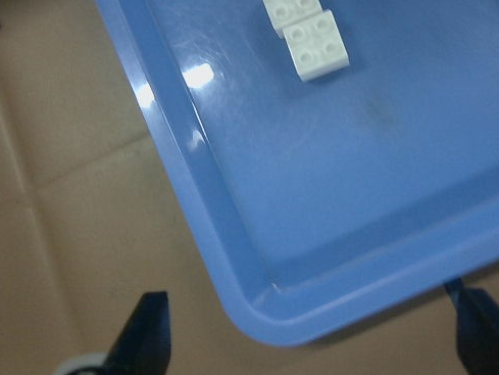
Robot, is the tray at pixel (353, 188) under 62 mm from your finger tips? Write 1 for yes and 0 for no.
0
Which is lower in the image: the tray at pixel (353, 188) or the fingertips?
the fingertips
